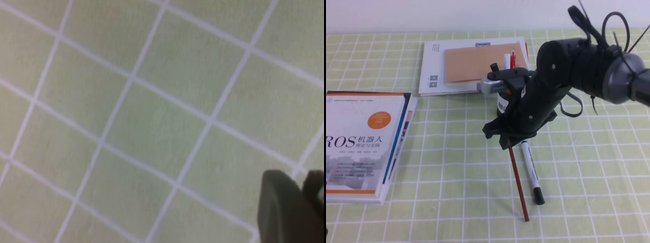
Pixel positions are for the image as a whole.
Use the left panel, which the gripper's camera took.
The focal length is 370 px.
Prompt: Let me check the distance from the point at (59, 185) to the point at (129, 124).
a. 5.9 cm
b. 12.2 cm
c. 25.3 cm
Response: a

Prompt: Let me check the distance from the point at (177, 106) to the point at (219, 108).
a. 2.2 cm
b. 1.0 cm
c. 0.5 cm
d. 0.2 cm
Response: a

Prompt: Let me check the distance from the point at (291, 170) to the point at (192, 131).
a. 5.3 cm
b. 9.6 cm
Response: a

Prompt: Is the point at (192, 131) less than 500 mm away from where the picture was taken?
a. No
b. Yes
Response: b

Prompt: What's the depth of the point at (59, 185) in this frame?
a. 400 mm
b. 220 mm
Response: b

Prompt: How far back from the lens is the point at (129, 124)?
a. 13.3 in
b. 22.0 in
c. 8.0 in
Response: c

